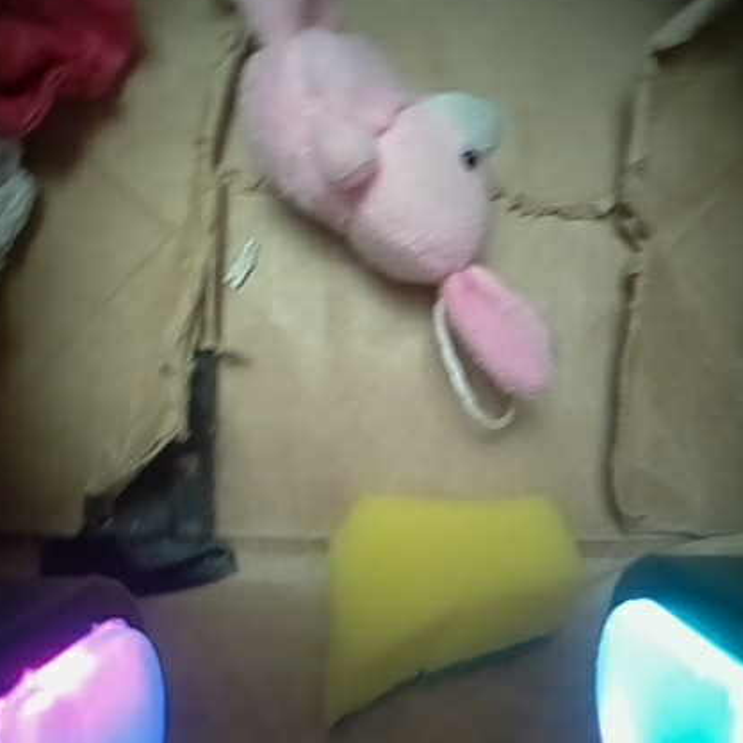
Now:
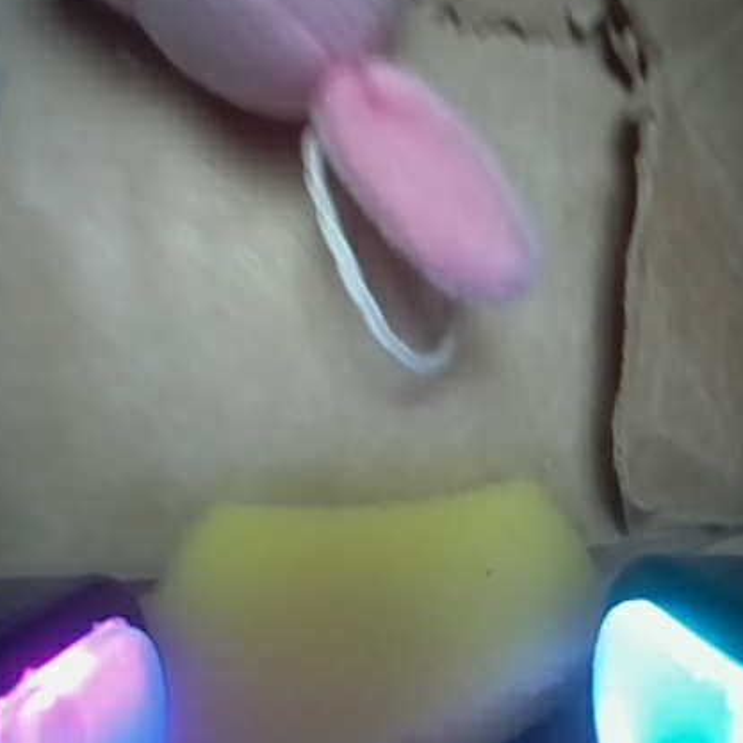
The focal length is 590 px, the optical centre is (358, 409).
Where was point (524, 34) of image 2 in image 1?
[565, 215]
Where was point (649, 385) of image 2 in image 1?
[639, 438]
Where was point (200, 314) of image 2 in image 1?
[367, 387]
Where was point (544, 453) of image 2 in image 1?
[571, 477]
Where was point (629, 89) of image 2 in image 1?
[634, 249]
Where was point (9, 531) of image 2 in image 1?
[255, 506]
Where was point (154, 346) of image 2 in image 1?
[341, 405]
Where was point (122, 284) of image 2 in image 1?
[325, 369]
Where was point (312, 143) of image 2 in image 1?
[439, 308]
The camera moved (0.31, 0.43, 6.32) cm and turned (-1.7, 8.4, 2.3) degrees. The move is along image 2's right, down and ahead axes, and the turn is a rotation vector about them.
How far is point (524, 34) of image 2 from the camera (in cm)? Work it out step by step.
Match in image 1: (565, 215)
Lens distortion: too large to triangulate
Depth: about 9.0 cm
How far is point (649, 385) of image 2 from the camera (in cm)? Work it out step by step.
Match in image 1: (639, 438)
Lens distortion: small
Without the rotation = (639, 438) rotated by (1.7, -8.4, -2.3) degrees = (540, 410)
Disparity in x = 540 - 649 = -109 px
Pixels from centre = 540 - 358 = 182 px
Depth = (focal length * move right - pixels from centre * move ahead) / disparity = (590 * 0.31 - 182 * 6.32) / (-109) = (182.9 - 1150.24) / (-109) = -967.34 / (-109) = 8.9 cm
